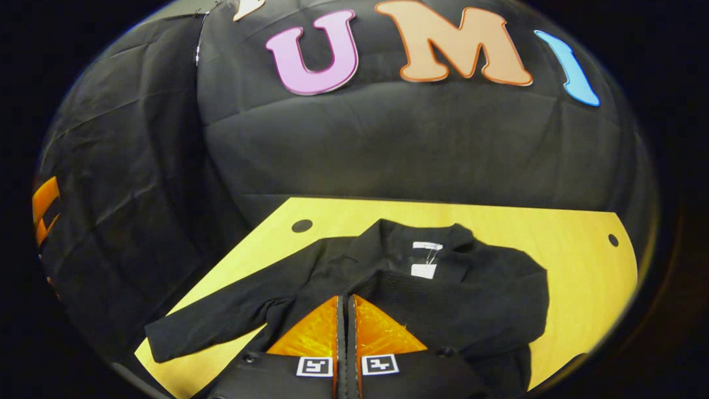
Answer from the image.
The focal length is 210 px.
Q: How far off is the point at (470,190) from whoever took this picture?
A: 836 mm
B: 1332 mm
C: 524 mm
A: C
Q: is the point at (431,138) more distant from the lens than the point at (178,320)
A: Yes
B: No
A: A
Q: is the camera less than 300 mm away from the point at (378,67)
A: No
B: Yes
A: A
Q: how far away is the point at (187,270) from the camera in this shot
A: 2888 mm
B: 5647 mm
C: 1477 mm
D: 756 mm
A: D
